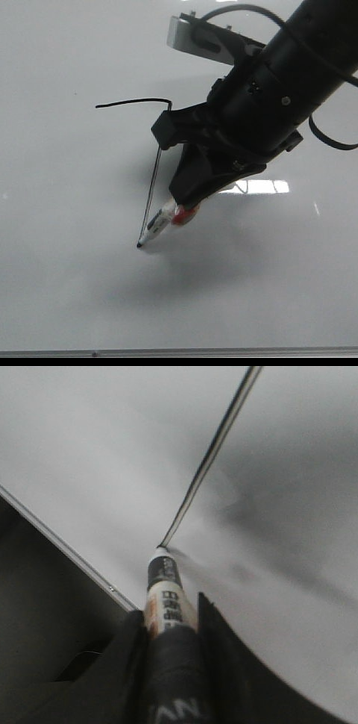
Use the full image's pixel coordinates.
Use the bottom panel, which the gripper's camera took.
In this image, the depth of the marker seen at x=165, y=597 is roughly 11 centimetres.
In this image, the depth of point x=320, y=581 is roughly 15 centimetres.
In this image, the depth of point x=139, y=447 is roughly 17 centimetres.
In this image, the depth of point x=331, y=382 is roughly 10 centimetres.
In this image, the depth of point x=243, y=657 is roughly 8 centimetres.
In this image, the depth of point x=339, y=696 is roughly 18 centimetres.
